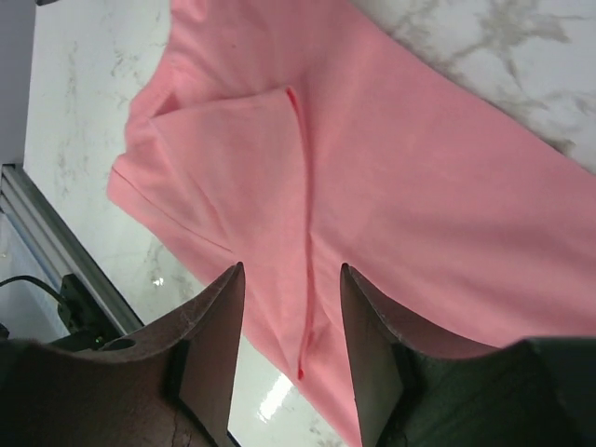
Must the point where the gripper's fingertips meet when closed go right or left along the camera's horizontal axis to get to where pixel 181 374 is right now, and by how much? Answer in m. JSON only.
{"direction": "left", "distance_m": 0.019}

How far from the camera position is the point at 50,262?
1.511ft

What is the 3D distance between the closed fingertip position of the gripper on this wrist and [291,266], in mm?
82

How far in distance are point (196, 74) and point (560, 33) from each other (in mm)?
197

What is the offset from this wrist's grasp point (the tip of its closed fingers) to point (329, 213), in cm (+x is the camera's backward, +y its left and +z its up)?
(-6.6, -2.1, 2.7)

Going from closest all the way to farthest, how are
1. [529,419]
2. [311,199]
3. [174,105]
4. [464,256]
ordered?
[529,419], [464,256], [311,199], [174,105]

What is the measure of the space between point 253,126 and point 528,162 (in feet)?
0.48

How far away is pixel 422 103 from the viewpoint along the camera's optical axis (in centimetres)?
17.5

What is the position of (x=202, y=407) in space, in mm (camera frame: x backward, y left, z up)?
(-81, 21, -41)

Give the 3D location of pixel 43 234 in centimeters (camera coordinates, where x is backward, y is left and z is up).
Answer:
(-46.1, 32.4, -1.3)

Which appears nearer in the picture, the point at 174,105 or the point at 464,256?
the point at 464,256

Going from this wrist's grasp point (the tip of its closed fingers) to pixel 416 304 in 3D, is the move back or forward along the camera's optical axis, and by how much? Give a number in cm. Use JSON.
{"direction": "forward", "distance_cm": 4.3}

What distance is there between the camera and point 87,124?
0.36 m

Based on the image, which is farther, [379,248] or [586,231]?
[379,248]

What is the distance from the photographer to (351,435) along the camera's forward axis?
0.23 metres

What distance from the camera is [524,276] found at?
16.1cm

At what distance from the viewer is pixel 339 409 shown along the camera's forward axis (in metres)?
0.23

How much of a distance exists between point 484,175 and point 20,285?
24.70 inches

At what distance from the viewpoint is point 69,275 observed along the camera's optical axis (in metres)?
0.42

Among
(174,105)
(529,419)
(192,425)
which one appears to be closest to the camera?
(529,419)

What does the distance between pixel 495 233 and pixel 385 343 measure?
0.388 ft

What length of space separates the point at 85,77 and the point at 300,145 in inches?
10.57

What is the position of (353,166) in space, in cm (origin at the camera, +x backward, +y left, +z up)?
(-20.2, -3.2, 3.2)

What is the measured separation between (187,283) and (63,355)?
27.5 cm

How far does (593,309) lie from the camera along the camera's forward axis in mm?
149

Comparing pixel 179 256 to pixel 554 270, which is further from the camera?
pixel 179 256

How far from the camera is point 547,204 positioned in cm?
15.3
